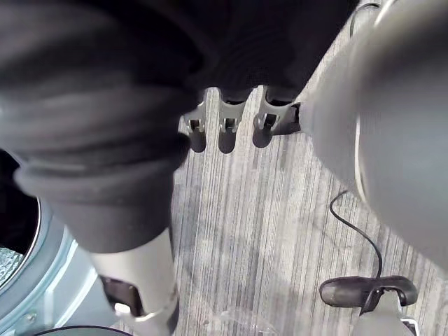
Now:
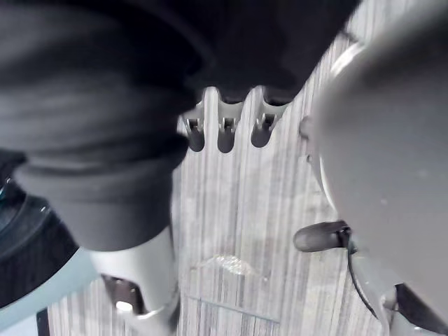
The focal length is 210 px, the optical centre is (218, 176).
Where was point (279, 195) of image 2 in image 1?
[304, 248]
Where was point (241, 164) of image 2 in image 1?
[263, 210]
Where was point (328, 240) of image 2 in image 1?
[358, 302]
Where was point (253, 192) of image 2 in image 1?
[276, 241]
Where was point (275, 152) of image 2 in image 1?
[301, 201]
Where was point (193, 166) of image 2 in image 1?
[211, 208]
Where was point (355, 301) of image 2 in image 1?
out of view
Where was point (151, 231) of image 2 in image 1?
on the gripper
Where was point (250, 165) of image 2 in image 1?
[273, 213]
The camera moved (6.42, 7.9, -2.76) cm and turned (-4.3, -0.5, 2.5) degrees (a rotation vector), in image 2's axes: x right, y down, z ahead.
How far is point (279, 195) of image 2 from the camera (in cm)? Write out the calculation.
In image 1: (304, 248)
Lens distortion: small
With the camera's turn undone = (304, 248) rotated by (4.3, 0.5, -2.5) degrees = (307, 227)
Shift in y = 227 - 195 = 32 px
Pixels from centre = 227 - 176 = 51 px
Depth = (focal length * move down - pixels from centre * move ahead) / shift = (210 * 7.9 - 51 * (-2.76)) / 32 = (1659 - (-140.76)) / 32 = 1799.76 / 32 = 56.2 cm
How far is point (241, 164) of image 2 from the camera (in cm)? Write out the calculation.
In image 1: (263, 210)
Lens distortion: small
With the camera's turn undone = (263, 210) rotated by (4.3, 0.5, -2.5) degrees = (266, 192)
Shift in y = 192 - 164 = 28 px
Pixels from centre = 192 - 176 = 16 px
Depth = (focal length * move down - pixels from centre * move ahead) / shift = (210 * 7.9 - 16 * (-2.76)) / 28 = (1659 - (-44.16)) / 28 = 1703.16 / 28 = 60.8 cm
